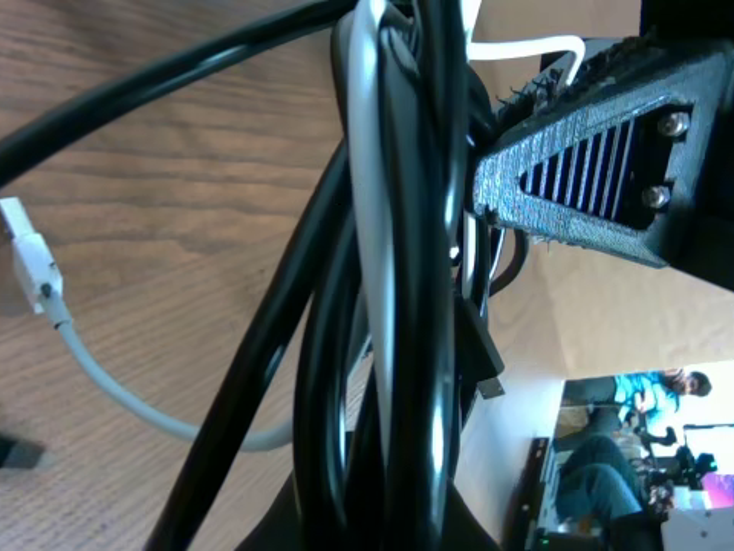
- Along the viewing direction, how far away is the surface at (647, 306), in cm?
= 94.1
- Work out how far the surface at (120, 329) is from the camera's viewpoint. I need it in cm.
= 19.3
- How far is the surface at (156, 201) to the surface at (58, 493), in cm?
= 11.9
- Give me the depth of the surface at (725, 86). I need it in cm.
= 13.1
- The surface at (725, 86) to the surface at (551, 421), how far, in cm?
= 79.3
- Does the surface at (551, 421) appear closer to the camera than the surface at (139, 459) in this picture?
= no
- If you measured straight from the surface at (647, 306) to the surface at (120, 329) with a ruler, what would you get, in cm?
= 97.9
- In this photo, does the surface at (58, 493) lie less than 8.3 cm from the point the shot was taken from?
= no
